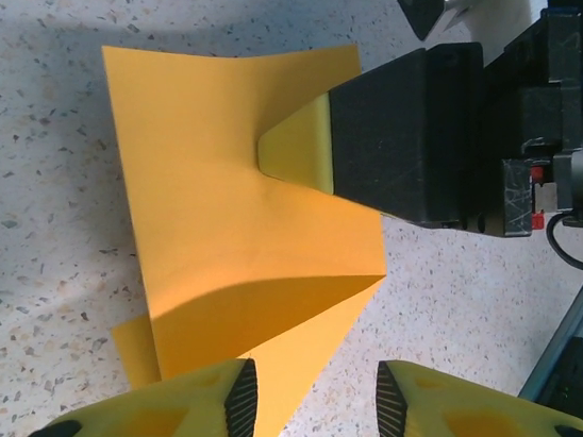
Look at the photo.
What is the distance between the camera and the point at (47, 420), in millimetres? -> about 149 mm
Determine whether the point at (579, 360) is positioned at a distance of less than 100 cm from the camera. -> yep
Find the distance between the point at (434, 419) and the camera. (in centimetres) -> about 6.3 cm
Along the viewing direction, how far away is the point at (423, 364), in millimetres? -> about 282 mm
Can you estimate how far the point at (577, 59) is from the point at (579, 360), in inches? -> about 17.4 in
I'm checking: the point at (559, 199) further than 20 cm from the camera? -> nope
